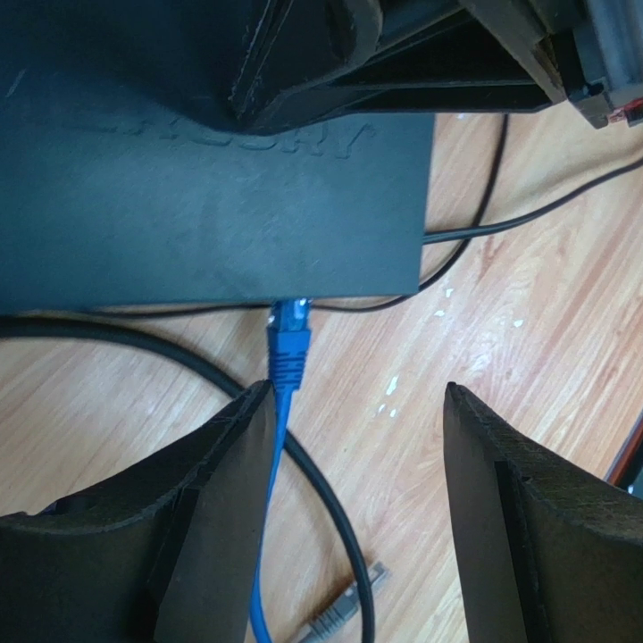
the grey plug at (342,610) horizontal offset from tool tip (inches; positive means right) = -0.3
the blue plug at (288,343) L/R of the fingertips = left
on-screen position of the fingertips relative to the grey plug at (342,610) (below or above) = above
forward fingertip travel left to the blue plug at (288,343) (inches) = 1.5
